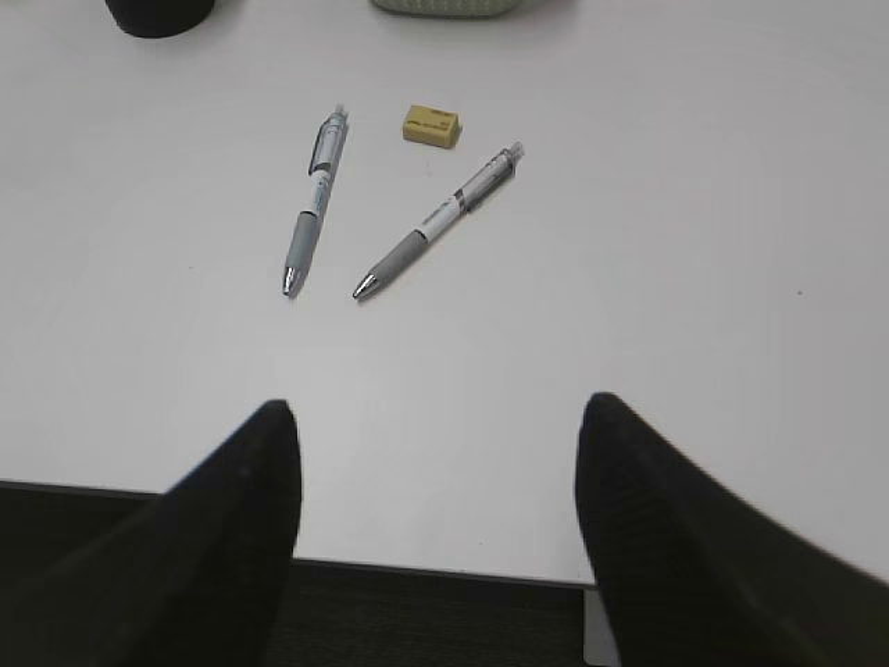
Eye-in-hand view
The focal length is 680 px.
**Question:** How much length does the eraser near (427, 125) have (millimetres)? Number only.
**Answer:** 36

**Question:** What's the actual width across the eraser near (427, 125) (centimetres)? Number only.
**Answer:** 2.2

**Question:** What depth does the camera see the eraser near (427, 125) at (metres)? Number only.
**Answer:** 0.434

